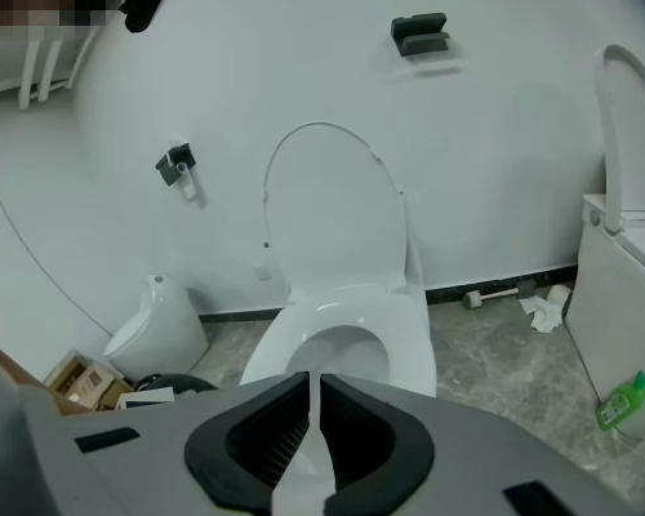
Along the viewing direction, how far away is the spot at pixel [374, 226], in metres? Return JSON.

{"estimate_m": 0.438}

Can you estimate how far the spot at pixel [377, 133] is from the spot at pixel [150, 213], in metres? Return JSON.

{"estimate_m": 1.368}

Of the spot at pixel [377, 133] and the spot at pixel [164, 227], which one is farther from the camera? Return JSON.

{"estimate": "spot at pixel [164, 227]"}

